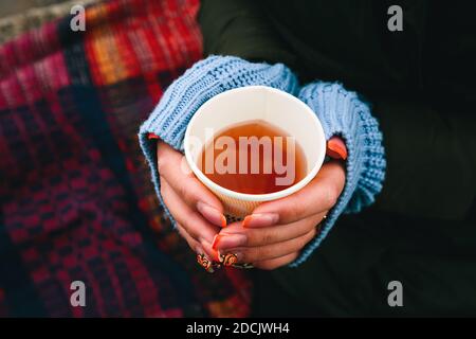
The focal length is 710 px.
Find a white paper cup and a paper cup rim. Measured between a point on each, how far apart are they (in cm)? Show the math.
White paper cup: at (250, 111), depth ≈ 48.7 cm
Paper cup rim: at (249, 195), depth ≈ 42.8 cm
Offset across the image ≈ 5.5 cm
Depth offset = 48.7 - 42.8 = 5.9 cm
Total distance = sqrt(offset across the image^2 + depth offset^2) = sqrt(5.5^2 + 5.9^2) = 8.1 cm
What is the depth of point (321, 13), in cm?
53.9
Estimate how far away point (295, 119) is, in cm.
47.6
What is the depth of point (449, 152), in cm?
54.6
